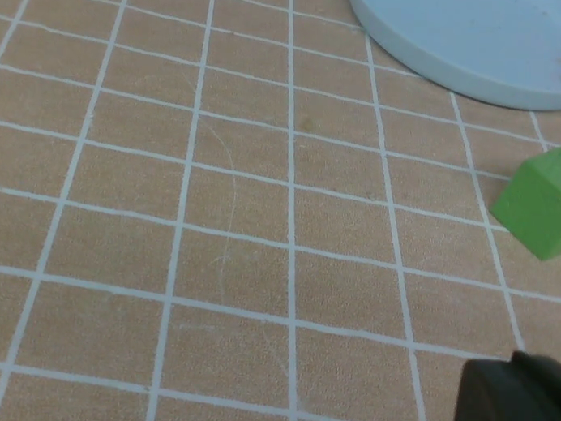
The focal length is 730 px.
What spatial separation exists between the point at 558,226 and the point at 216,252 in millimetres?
156

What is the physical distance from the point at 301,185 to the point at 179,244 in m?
0.076

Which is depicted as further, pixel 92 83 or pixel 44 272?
pixel 92 83

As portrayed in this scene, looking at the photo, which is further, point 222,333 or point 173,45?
point 173,45

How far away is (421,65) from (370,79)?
0.101 feet

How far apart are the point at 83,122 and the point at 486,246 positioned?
196 mm

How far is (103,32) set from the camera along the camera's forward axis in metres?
0.393

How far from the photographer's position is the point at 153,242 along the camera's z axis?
11.58 inches

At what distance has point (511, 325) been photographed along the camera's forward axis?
316 mm

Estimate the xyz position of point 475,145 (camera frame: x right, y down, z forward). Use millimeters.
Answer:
(104, -35, 405)

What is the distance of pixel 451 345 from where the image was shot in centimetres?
29.9

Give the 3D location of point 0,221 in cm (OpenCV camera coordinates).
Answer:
(-11.0, 0.4, 28.0)

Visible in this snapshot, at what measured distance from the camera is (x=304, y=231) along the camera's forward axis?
32.4 centimetres

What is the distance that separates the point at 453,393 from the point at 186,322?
0.102 m

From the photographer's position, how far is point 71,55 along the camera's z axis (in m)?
0.371

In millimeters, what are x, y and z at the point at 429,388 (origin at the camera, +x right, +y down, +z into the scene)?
(56, 67, 281)

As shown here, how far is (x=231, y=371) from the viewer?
0.260 m

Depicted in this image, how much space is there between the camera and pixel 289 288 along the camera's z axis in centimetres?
29.6

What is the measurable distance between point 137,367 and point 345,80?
0.229 metres

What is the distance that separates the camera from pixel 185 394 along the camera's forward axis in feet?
0.812
